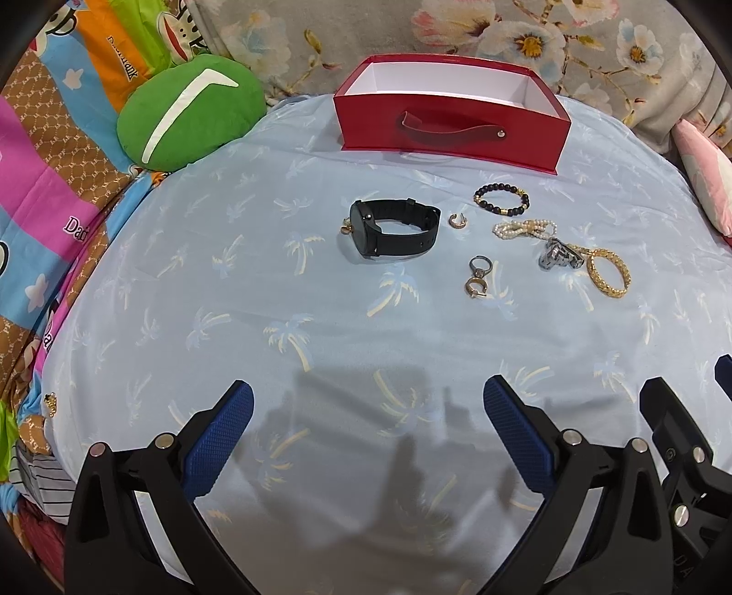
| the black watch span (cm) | 9.4 |
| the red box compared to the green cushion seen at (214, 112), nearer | red box |
